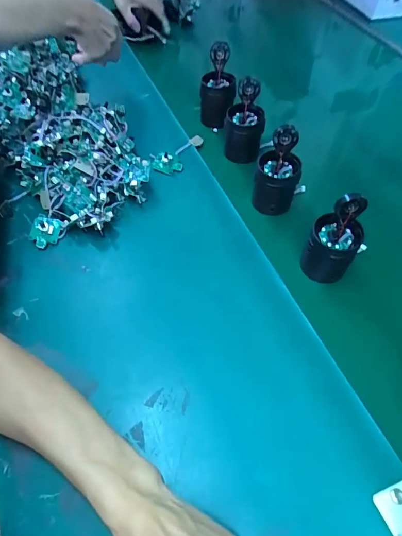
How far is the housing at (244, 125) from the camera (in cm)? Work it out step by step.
Endpoints: (255, 78), (235, 163)
Actual span ~ 12.6 cm
Span in pixels = sqrt((255 - 235)**2 + (163 - 78)**2) = 87 px
Focal length ~ 350 px
Depth = focal length * actual span / span in pixels = 350 * 12.6 / 87 = 50.7 cm
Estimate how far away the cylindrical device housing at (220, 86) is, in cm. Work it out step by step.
Endpoints: (217, 41), (217, 131)
Actual span ~ 14.3 cm
Span in pixels = 131 - 41 = 90 px
Depth = focal length * actual span / span in pixels = 350 * 14.3 / 90 = 55.6 cm
